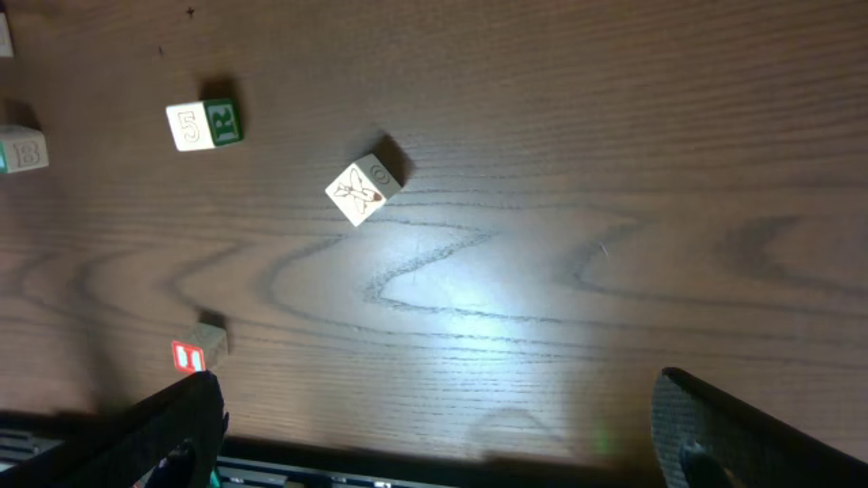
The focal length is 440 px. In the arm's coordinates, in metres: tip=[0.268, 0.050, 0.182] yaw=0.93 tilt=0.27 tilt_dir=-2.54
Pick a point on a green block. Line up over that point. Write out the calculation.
Green block: at (221, 110)
Where the gripper would land: (511, 195)
Gap right in the picture ~ -0.191 m
Gap up in the picture ~ 0.049 m
Picture right, in the arm's axes = (cos(yaw), sin(yaw)) = (cos(0.93), sin(0.93)) = (0.598, 0.802)
Picture up, in the arm's axes = (-sin(yaw), cos(yaw)) = (-0.802, 0.598)
Move = gap right * picture right + gap up * picture up = -0.191 * (0.598, 0.802) + 0.049 * (-0.802, 0.598) = (-0.154, -0.124) m
Target = tip + move = (0.268, 0.050) + (-0.154, -0.124) = (0.114, -0.074) m
Distance to move = sqrt((-0.154)**2 + (-0.124)**2) = 0.198 m
Lined up to begin with (within 0.02 m)? 0.198 >= 0.02, so no
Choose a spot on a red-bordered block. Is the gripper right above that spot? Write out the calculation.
Red-bordered block: at (187, 354)
Where the gripper would land: (511, 195)
Gap right in the picture ~ -0.251 m
Gap up in the picture ~ -0.145 m
Picture right, in the arm's axes = (cos(yaw), sin(yaw)) = (cos(0.93), sin(0.93)) = (0.598, 0.802)
Picture up, in the arm's axes = (-sin(yaw), cos(yaw)) = (-0.802, 0.598)
Move = gap right * picture right + gap up * picture up = -0.251 * (0.598, 0.802) + (-0.145) * (-0.802, 0.598) = (-0.034, -0.288) m
Target = tip + move = (0.268, 0.050) + (-0.034, -0.288) = (0.234, -0.238) m
Distance to move = sqrt((-0.034)**2 + (-0.288)**2) = 0.290 m
Lined up (within 0.02 m)? 0.290 >= 0.02, so no
